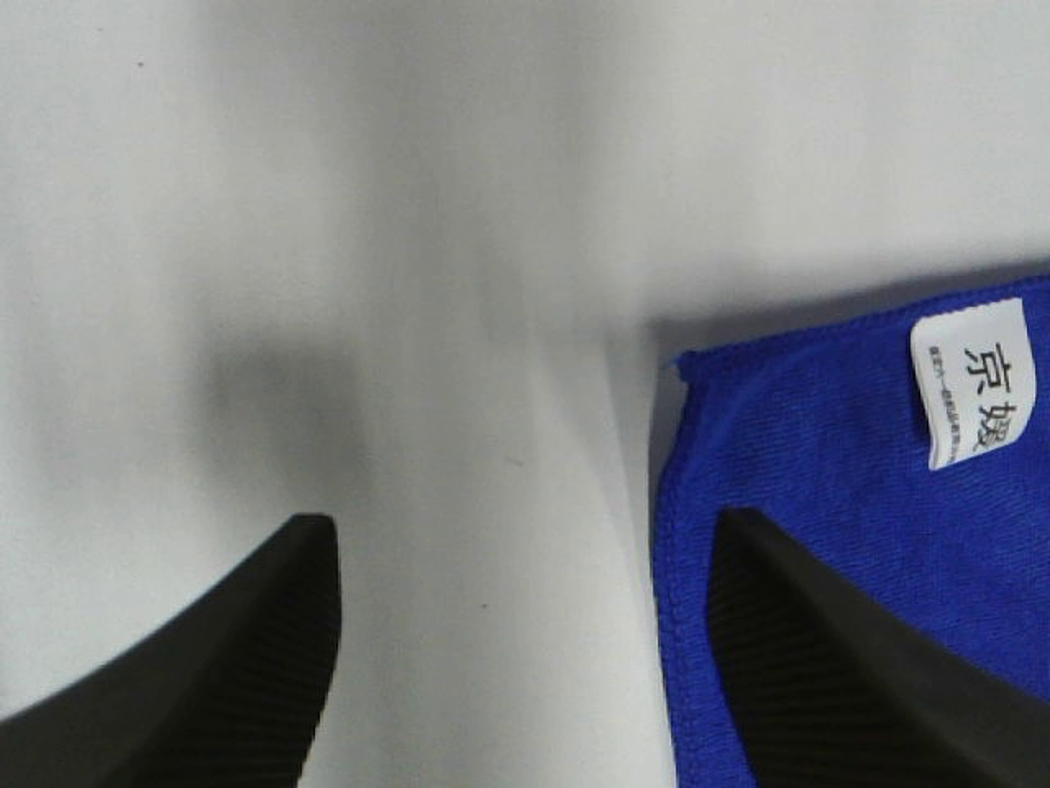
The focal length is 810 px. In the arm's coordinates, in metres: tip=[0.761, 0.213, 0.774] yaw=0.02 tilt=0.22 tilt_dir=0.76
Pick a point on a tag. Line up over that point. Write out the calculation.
Tag: at (972, 353)
Where the gripper would land: (481, 467)
Offset right in the picture ≈ 0.098 m
Offset up in the picture ≈ 0.024 m
Picture right, in the arm's axes = (cos(yaw), sin(yaw)) = (cos(0.02), sin(0.02)) = (1.000, 0.020)
Picture up, in the arm's axes = (-sin(yaw), cos(yaw)) = (-0.020, 1.000)
Move = offset right * picture right + offset up * picture up = 0.098 * (1.000, 0.020) + 0.024 * (-0.020, 1.000) = (0.098, 0.026) m
New position = tip + move = (0.761, 0.213) + (0.098, 0.026) = (0.859, 0.239) m
Distance to move = sqrt(0.098^2 + 0.026^2) = 0.101 m
Lined up already (within 0.02 m)? 0.101 >= 0.02, so no
